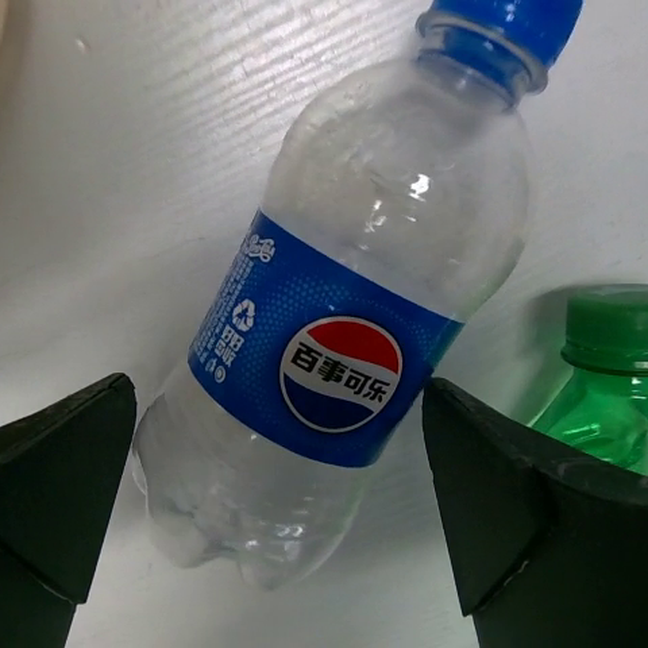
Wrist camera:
Setting something down next to the labelled bottle at (390,223) but not between the labelled bottle at (390,223) and the green bottle at (624,408), which side of the labelled bottle at (390,223) should it go, left or right? -> left
Viewing this image upside down (turned, not mirrored), which side of the labelled bottle at (390,223) is the green bottle at (624,408) on, left or right? -> left
